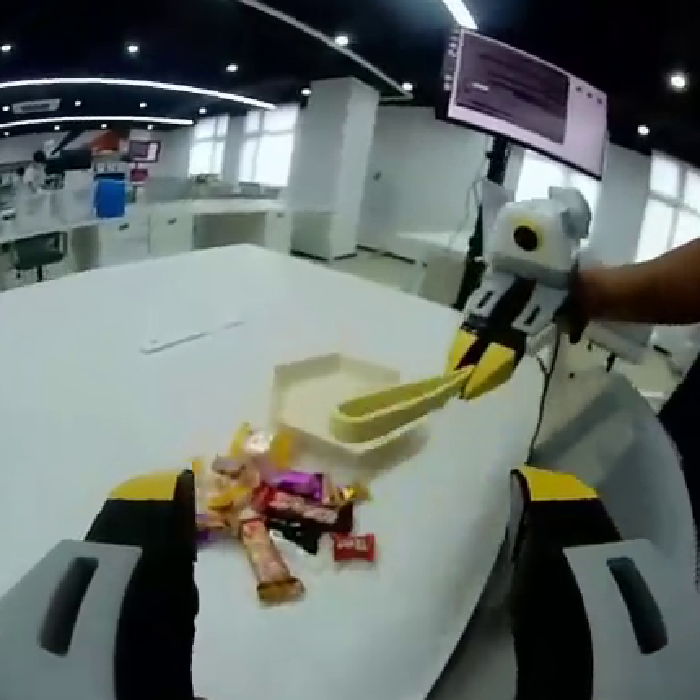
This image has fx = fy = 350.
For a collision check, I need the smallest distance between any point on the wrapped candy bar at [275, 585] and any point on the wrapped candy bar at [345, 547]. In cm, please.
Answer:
~4.1 cm
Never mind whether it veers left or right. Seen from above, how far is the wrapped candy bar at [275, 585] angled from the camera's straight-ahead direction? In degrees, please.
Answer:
~39°
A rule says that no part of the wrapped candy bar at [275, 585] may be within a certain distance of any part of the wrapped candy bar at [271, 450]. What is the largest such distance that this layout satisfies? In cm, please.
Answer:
~6.8 cm
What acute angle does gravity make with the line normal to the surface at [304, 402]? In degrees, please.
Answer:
~1°
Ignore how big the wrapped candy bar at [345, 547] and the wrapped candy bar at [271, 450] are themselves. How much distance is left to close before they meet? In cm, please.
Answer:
~9.7 cm
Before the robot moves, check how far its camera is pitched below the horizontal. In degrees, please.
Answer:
~27°
